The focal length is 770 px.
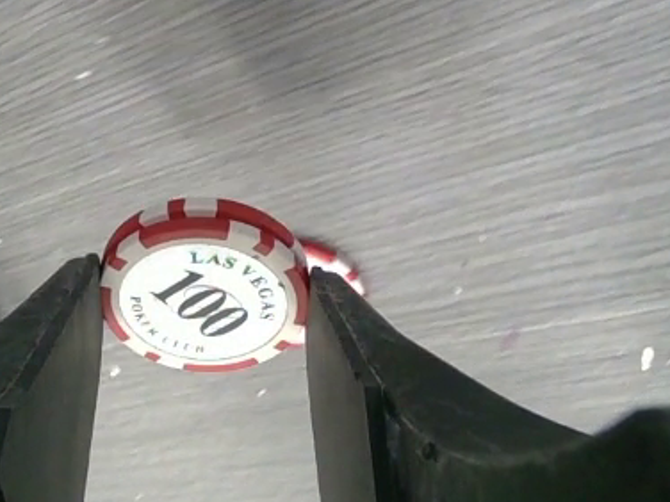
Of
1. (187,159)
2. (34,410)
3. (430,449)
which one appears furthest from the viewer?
(187,159)

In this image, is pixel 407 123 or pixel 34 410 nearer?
pixel 34 410

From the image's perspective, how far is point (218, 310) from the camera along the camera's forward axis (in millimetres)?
144

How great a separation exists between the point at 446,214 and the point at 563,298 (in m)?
0.04

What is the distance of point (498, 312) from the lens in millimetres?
216

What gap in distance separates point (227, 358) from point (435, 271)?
75mm

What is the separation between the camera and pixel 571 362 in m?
0.23

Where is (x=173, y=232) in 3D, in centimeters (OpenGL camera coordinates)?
(-2.9, 0.3, -13.3)

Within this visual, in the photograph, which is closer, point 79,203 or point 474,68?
point 474,68

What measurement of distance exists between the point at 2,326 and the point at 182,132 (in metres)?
0.09

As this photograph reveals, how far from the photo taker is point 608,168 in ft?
0.60

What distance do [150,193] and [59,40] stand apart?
4.7 cm

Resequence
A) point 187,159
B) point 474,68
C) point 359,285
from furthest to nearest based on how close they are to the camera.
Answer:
point 359,285, point 187,159, point 474,68

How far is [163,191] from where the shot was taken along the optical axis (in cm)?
19.9

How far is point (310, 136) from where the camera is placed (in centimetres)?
18.3

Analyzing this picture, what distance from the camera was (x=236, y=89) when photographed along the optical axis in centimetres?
17.7

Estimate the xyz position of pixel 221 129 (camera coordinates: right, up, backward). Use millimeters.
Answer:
(-28, 30, -185)

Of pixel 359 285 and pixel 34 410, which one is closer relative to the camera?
pixel 34 410

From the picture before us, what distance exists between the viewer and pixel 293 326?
0.487ft

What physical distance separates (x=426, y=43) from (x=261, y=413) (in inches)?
5.62

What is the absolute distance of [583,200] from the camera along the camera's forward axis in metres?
0.19

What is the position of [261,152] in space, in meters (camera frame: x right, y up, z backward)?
(-0.019, 0.024, -0.188)
